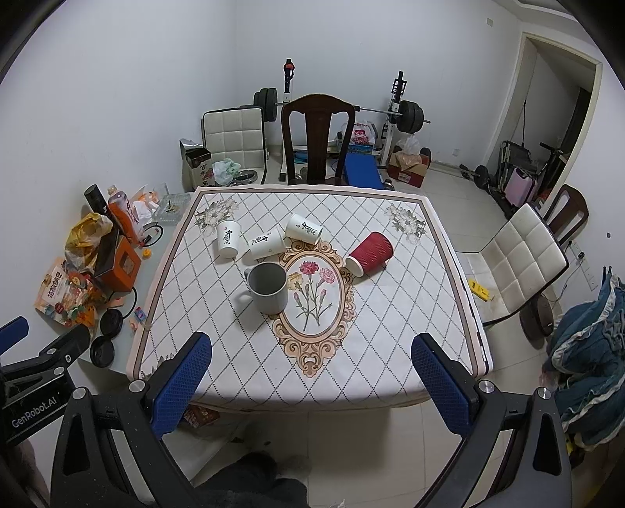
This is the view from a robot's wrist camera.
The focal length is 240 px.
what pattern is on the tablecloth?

It has a diamond lattice with a framed bunch of flowers in the middle.

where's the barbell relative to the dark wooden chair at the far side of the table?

The barbell is on a rack behind that chair.

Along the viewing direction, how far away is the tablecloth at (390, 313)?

The estimated depth of the tablecloth at (390, 313) from the camera is 0.567 m.

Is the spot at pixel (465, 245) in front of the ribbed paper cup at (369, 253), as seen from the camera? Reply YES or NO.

NO

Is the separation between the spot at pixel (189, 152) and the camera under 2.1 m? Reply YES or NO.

YES

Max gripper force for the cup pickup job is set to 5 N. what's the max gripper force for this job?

The max gripper force is 5 N.

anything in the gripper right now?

No, it's empty

